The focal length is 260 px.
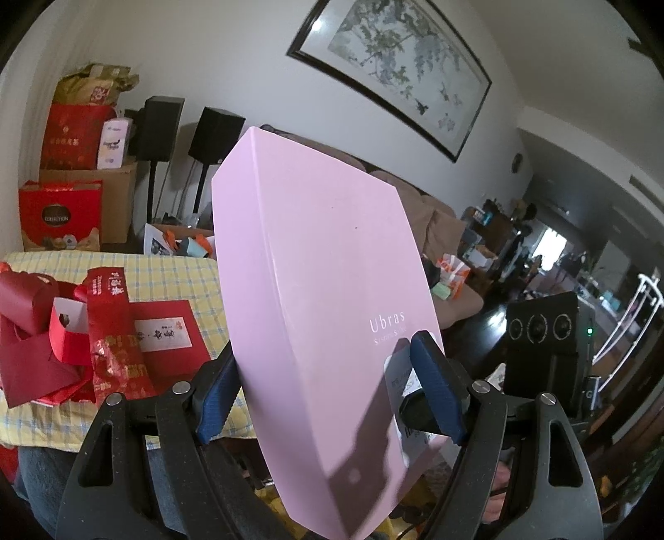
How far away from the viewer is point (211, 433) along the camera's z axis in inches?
2.50

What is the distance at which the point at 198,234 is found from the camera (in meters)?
0.904

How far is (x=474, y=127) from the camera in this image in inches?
72.82

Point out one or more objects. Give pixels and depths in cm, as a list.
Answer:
- yellow checked cloth (174, 273): 48.2 cm
- sofa (439, 224): 184.8 cm

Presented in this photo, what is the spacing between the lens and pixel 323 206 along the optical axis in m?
0.103

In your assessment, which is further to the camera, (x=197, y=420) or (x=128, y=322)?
(x=128, y=322)

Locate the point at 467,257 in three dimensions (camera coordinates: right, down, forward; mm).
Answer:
(1417, -102, 2362)

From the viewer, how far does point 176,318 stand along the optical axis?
0.283 m

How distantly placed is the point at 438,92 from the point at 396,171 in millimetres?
725

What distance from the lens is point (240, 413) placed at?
30.2cm

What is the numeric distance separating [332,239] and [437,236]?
6.435 feet

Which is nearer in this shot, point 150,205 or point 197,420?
point 197,420

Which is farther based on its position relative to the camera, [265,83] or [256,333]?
[265,83]

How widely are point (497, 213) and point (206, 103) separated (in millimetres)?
3082

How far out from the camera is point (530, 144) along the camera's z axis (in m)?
2.343

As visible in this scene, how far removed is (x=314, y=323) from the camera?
0.271 feet

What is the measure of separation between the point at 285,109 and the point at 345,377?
4.400ft

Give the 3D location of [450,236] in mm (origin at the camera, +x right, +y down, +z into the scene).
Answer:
(1011, -260, 1966)
